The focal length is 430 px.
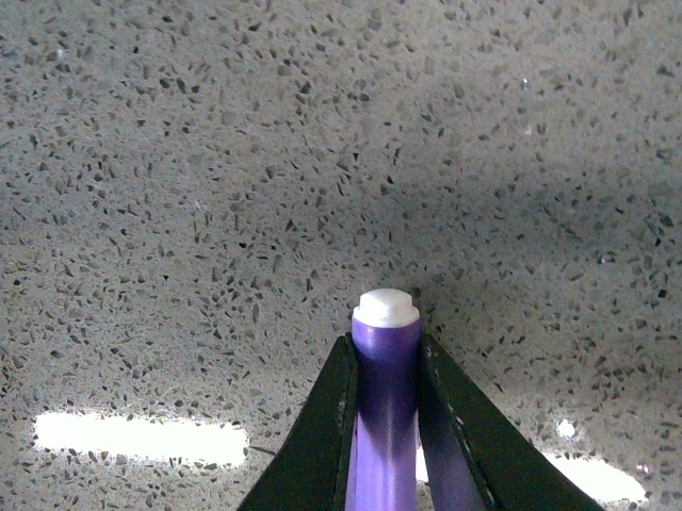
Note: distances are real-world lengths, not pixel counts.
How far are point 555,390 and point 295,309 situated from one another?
6.7 cm

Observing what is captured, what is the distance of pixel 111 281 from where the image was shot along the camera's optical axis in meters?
0.11

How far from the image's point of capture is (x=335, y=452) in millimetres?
62

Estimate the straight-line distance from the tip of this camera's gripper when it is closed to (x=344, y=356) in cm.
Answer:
1.5

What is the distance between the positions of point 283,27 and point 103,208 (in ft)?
0.20

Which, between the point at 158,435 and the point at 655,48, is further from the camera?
the point at 158,435

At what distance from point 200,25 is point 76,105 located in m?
0.04

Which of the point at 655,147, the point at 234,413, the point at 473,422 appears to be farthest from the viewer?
the point at 234,413

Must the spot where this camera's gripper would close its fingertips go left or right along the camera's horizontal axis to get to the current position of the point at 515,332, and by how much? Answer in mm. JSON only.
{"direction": "right", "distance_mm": 33}

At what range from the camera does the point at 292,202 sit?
100 mm

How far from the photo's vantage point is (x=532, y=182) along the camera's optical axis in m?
0.09

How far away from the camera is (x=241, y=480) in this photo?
11.5 cm

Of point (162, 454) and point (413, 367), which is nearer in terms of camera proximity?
point (413, 367)

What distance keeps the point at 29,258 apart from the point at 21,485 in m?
0.07

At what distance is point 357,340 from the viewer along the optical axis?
9.2 centimetres

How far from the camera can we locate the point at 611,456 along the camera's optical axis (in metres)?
0.11

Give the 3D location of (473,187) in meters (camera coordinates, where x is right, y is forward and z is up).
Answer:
(0.030, 0.096, 0.017)

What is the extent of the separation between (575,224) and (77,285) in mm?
125

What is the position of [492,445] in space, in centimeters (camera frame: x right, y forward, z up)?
(2.3, 6.4, -2.8)

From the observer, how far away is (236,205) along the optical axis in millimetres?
102

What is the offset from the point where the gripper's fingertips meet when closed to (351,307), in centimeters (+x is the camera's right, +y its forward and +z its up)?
(-0.6, 0.3, 1.0)

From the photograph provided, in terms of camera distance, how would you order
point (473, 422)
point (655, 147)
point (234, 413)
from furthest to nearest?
1. point (234, 413)
2. point (655, 147)
3. point (473, 422)

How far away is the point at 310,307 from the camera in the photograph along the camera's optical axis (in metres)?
0.10

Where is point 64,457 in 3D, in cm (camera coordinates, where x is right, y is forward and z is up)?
(-7.8, 12.0, -5.5)

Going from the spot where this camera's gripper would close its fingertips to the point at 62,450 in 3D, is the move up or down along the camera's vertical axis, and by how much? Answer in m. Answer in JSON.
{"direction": "down", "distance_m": 0.032}

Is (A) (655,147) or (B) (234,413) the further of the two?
(B) (234,413)

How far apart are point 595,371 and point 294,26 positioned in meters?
0.11
